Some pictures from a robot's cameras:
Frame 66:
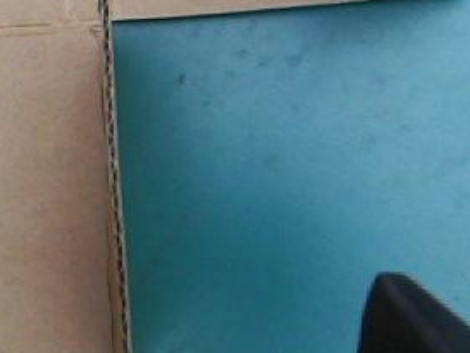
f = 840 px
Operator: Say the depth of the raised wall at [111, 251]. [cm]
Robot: 23.6
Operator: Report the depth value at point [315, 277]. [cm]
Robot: 23.5
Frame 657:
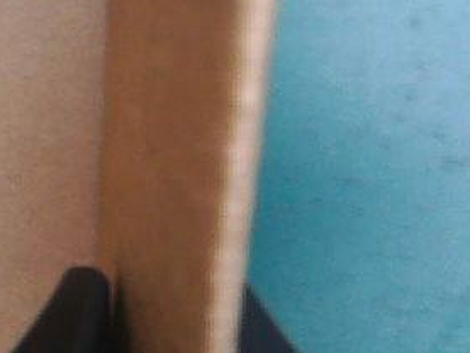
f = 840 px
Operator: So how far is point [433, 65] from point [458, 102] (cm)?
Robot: 0.9
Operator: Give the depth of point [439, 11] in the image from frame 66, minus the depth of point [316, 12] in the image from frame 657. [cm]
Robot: 7.0
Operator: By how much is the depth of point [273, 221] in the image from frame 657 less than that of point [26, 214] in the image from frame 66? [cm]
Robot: 6.3
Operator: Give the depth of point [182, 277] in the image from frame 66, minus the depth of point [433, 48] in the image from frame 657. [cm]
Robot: 6.9
